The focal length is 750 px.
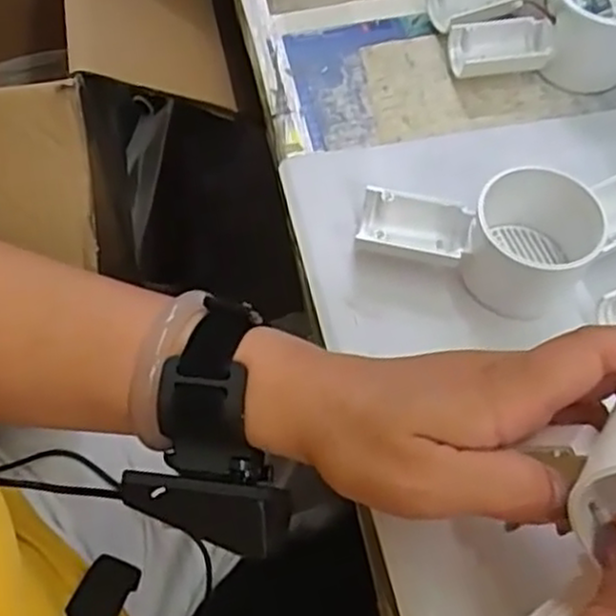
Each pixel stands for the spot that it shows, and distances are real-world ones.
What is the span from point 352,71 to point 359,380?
0.831 ft

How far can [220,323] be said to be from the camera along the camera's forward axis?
31.5cm

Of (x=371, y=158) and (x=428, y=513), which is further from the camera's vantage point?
(x=371, y=158)

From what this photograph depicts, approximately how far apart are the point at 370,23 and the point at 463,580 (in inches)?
13.69

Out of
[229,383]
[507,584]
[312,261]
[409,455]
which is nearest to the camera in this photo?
[409,455]

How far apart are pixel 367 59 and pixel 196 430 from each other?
28.5cm

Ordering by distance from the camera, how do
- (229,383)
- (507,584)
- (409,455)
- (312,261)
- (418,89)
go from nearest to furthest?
1. (409,455)
2. (229,383)
3. (507,584)
4. (312,261)
5. (418,89)

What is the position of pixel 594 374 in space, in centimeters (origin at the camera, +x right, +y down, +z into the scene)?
(9.7, 2.2, 26.5)

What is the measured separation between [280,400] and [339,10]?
1.050 ft

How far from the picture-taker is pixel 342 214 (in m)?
0.422

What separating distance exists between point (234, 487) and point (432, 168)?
227 millimetres

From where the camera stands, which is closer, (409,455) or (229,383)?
(409,455)

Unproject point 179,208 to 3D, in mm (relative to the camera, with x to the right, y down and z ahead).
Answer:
(-168, -130, 960)

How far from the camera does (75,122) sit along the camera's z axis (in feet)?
1.468

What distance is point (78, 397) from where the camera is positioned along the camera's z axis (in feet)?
1.036

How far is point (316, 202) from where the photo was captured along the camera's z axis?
1.393ft

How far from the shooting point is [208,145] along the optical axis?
3.005ft

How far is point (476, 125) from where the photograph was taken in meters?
0.455

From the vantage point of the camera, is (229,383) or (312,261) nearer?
(229,383)

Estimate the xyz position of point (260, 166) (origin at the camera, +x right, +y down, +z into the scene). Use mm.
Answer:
(-60, -180, 934)

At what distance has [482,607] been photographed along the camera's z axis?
0.334m

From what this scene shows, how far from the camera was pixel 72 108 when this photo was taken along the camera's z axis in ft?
1.465

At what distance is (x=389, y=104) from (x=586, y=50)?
12.1cm
